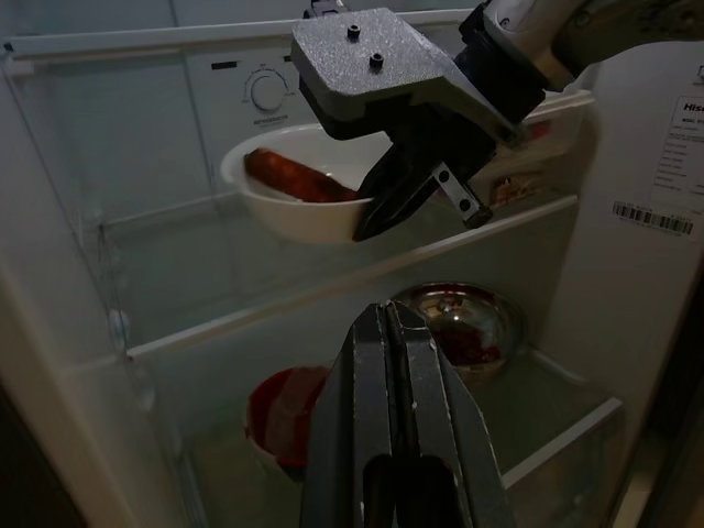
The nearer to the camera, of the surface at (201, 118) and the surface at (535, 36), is the surface at (535, 36).
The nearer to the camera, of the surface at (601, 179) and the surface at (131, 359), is the surface at (131, 359).
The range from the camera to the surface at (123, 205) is 43.4 centimeters.
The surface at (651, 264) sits 39.4 centimeters from the camera.
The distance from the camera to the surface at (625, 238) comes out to 40.6 centimeters.
